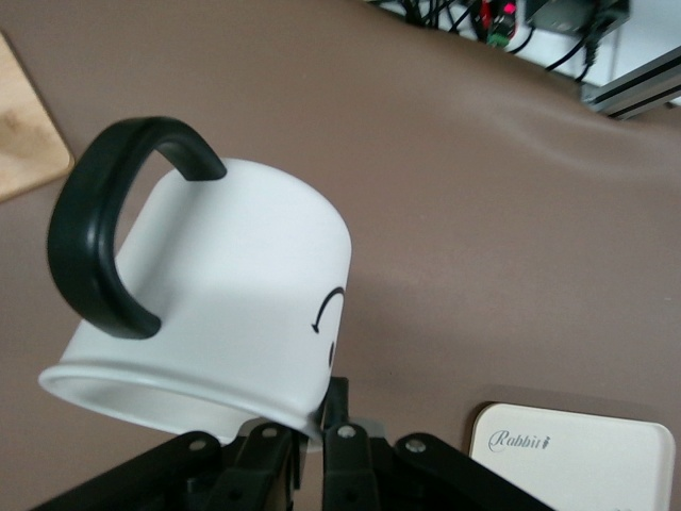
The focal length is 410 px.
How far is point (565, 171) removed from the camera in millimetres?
546

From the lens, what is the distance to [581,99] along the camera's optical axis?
55.3cm

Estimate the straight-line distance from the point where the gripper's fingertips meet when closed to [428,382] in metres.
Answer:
0.355

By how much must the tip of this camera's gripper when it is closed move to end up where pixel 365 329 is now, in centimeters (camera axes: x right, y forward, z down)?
(3.5, 31.1, 1.8)

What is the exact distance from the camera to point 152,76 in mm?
433

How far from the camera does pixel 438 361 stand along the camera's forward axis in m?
0.495

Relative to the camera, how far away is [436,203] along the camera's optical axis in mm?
503

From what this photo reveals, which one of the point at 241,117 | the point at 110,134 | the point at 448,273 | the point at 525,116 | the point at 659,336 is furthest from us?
the point at 659,336

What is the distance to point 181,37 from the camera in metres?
0.441

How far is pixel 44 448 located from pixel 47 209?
233 millimetres

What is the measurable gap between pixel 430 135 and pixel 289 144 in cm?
17.3

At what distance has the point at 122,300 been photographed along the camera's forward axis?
0.314 feet

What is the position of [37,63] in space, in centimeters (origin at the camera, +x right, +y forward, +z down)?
(-30.5, 40.8, -19.6)

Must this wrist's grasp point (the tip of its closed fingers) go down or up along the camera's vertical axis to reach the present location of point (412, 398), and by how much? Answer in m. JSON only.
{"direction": "down", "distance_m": 0.101}

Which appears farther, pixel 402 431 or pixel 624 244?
pixel 624 244

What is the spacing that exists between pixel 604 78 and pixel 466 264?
33.0 centimetres

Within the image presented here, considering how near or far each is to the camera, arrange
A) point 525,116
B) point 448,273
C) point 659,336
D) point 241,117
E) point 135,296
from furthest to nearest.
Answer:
point 659,336 > point 525,116 > point 448,273 > point 241,117 > point 135,296

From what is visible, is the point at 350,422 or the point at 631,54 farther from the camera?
the point at 631,54

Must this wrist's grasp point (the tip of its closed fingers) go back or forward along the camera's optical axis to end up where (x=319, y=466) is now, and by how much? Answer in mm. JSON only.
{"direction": "forward", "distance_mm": 293}

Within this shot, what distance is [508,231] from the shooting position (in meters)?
0.524

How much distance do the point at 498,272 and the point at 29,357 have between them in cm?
52.0

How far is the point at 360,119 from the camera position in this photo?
484mm

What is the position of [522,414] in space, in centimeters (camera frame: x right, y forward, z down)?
(22.4, 51.3, 19.4)

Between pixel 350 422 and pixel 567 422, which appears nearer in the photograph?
pixel 350 422

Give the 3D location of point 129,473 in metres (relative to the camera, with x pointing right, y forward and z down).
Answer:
(-0.052, 0.099, 0.051)

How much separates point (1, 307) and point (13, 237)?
2.64 inches

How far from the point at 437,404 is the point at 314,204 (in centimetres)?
40.9
